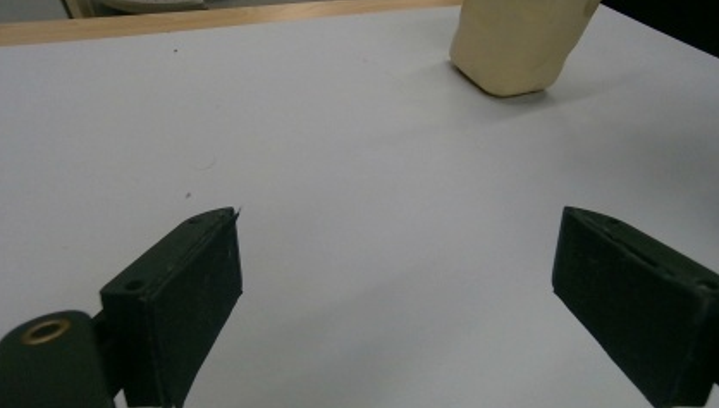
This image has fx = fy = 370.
How far does the cup at (520, 40) lie from the point of view of this shot (metres)? Digits only.

0.279

The spot at pixel (214, 274) is less than 0.033 m from camera, true?

no

Q: distance between the spot at pixel (36, 174) and the cup at (520, 40) (metres)? Digits only.

0.327

distance from camera to the spot at pixel (434, 85) (metres)? Digits only.

0.325

